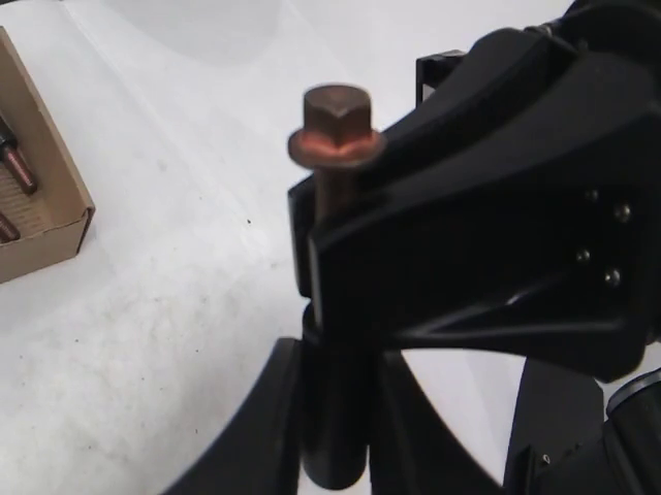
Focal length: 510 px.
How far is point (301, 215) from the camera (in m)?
0.097
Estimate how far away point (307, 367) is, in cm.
10.0
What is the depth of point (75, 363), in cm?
28.0
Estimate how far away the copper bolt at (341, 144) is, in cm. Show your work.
Real span ≈ 1.5 cm
Endpoints: (297, 162), (375, 131)
Span in the image = sqrt((375 - 297)^2 + (162 - 131)^2) = 84 px
Distance = focal length * real span / span in the image = 510 * 1.5 / 84 = 9.1 cm
